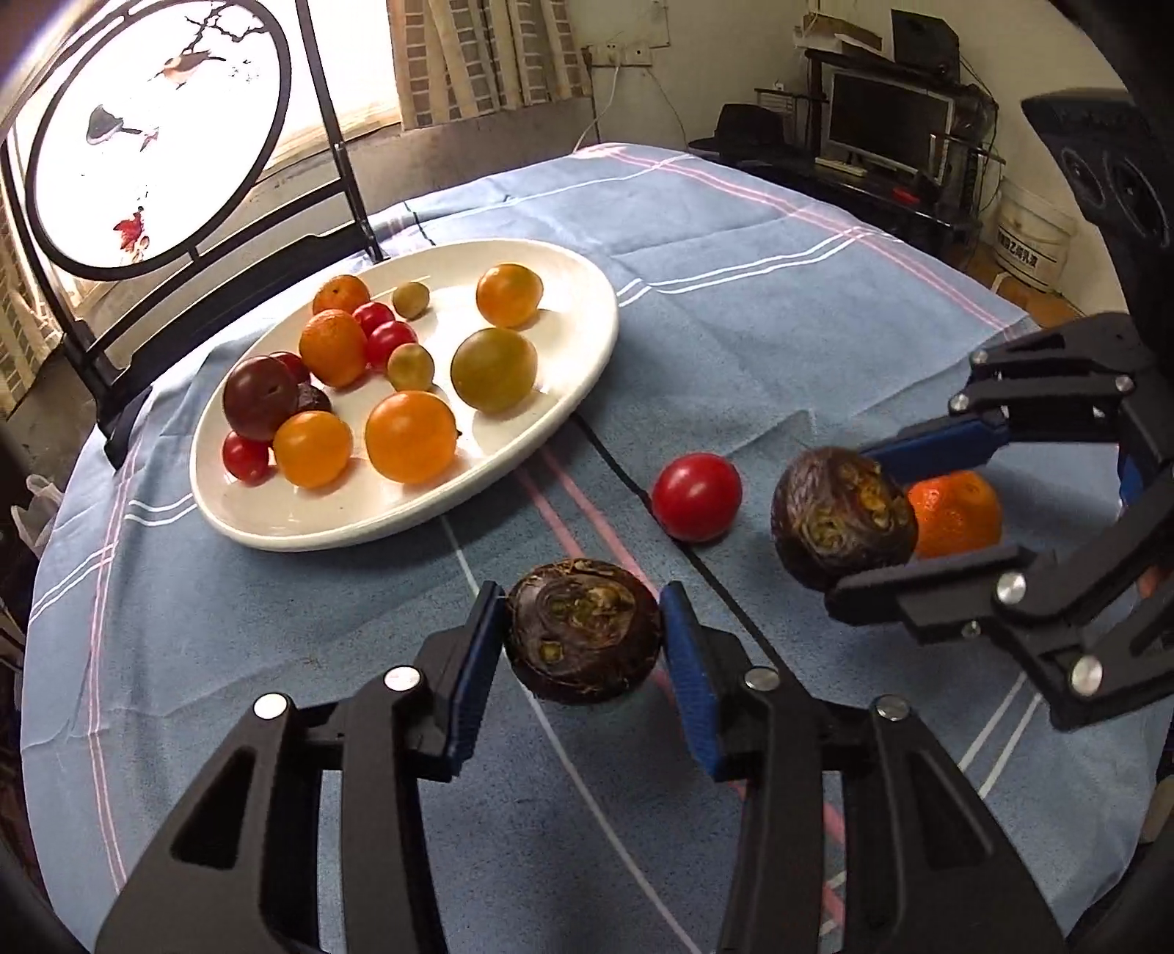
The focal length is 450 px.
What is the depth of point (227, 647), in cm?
14.5
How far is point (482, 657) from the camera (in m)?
0.09
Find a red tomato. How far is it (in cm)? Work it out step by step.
Position in the image: (696, 497)
Edge pixels: (678, 540), (713, 453)
Span in pixels = sqrt((713 - 678)^2 + (540 - 453)^2) = 94 px
True span ≈ 3.2 cm
Depth = focal length * true span / span in pixels = 450 * 3.2 / 94 = 15.3 cm
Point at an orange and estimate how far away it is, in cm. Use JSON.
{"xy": [953, 514], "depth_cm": 11.7}
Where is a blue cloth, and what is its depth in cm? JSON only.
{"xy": [770, 309], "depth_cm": 25.0}
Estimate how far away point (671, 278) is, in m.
0.29
